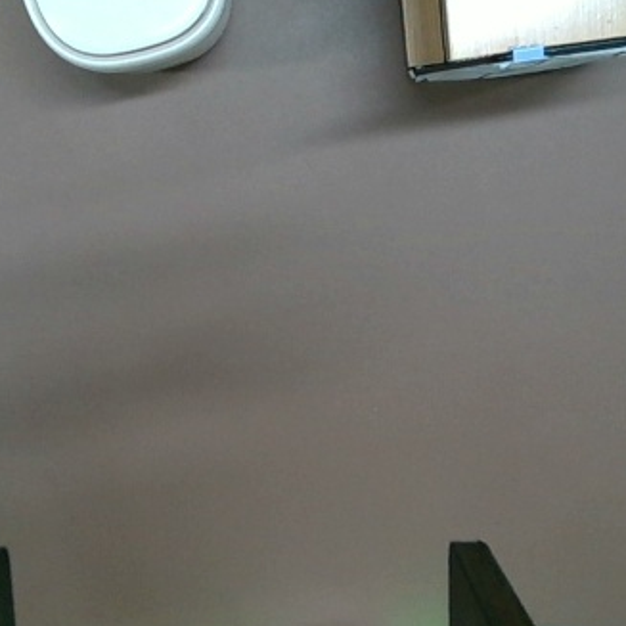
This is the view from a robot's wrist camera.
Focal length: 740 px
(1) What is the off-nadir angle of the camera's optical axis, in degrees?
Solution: 17
